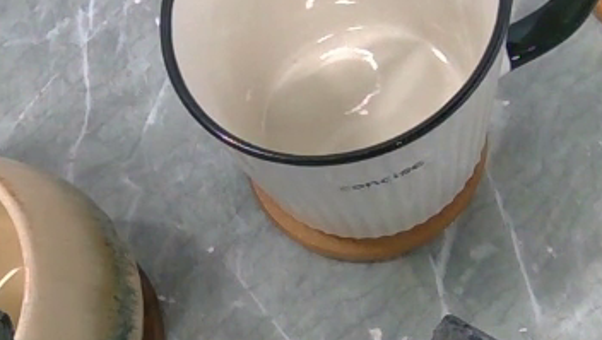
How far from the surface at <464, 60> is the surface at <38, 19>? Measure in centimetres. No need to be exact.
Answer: 20 cm
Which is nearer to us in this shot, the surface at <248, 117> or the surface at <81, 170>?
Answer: the surface at <248, 117>
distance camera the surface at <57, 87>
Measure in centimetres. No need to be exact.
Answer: 32 cm
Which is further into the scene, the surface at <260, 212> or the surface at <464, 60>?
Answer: the surface at <260, 212>
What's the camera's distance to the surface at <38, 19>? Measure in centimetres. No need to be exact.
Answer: 33 cm
